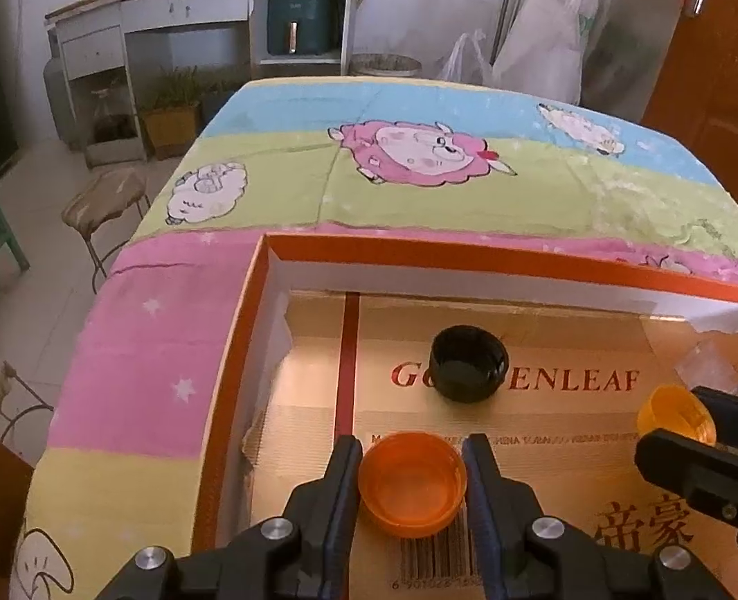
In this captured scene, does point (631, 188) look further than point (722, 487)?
Yes

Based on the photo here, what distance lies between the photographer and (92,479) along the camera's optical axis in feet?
0.41

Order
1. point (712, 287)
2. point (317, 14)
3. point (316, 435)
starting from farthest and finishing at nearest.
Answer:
point (317, 14) → point (712, 287) → point (316, 435)

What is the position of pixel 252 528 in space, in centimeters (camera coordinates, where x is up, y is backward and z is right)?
(-4.6, -7.6, -2.5)

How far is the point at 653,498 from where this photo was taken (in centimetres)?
12.3

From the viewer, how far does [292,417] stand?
14.7cm

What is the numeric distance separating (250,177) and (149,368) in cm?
15.0

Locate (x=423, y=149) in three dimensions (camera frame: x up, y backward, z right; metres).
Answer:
(0.112, -0.300, 0.038)

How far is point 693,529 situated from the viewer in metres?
0.11

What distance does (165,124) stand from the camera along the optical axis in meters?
1.46

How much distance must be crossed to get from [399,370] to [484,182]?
0.17 meters

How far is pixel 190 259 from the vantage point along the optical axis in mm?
207

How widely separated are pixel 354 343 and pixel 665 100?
3.119 ft

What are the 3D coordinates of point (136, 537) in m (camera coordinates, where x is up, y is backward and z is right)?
(-0.078, -0.113, -0.083)

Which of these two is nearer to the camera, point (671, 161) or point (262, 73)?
point (671, 161)

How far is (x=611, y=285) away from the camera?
0.590 ft

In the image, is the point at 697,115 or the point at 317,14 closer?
the point at 697,115

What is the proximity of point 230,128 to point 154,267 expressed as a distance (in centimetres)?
17.3

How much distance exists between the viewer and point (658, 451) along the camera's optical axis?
0.332 feet

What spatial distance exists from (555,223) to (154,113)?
1676mm

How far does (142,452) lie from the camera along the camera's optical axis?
0.445 ft

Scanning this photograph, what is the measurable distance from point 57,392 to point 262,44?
1.29 meters

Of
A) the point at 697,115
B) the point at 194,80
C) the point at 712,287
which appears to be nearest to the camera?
the point at 712,287
